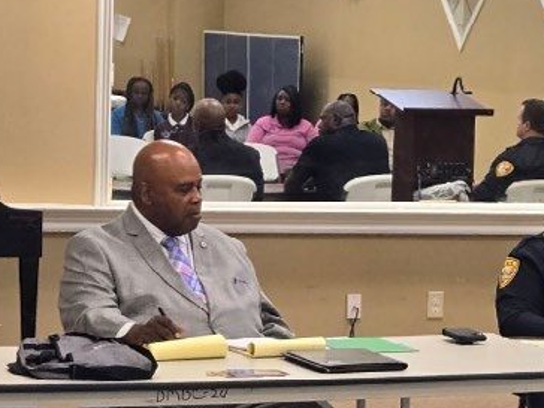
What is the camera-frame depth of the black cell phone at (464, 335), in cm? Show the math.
Edge pixels: (442, 334), (487, 337)
True span parallel to the image plane ≈ 12.5 cm
Apparent span = √((487 − 442)² + (337 − 334)²) = 45 px
Focal length ≈ 1770 px
Distance from the camera = focal length × true span ÷ apparent span = 1770 × 12.5 ÷ 45 = 491.7 cm
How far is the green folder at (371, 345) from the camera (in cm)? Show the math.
Edge pixels: (327, 341), (415, 348)
True span parallel to the image plane ≈ 23.3 cm
Apparent span = √((415 − 327)² + (348 − 341)²) = 88 px
Distance from the camera = focal length × true span ÷ apparent span = 1770 × 23.3 ÷ 88 = 468.6 cm
